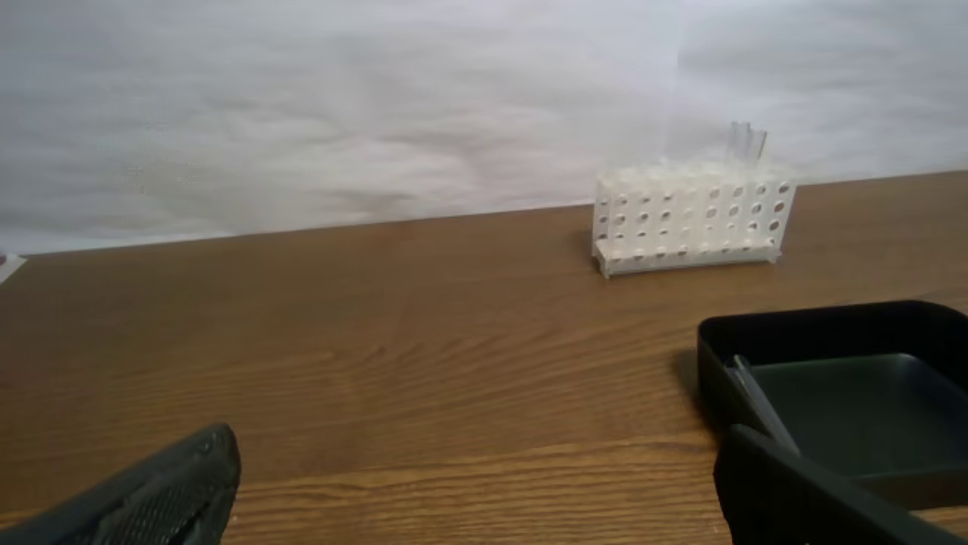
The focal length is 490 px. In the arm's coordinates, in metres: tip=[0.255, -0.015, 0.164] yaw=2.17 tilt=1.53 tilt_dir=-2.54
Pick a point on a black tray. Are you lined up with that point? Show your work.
Black tray: pixel (855, 368)
Where the gripper would land if lowered vertically: below the image
Offset right in the image ~ 0.252 m
Offset up in the image ~ 0.223 m
Image right, in the arm's axes = (cos(yaw), sin(yaw)) = (cos(2.17), sin(2.17)) = (-0.564, 0.826)
Image up, in the arm's axes = (-sin(yaw), cos(yaw)) = (-0.826, -0.564)
Move = offset right * image right + offset up * image up = 0.252 * (-0.564, 0.826) + 0.223 * (-0.826, -0.564) = (-0.326, 0.082) m
Target = tip + move = (0.255, -0.015) + (-0.326, 0.082) = (-0.071, 0.067) m
Distance to move = sqrt((-0.326)**2 + 0.082**2) = 0.336 m
Lined up (within 0.02 m)? 0.336 >= 0.02, so no
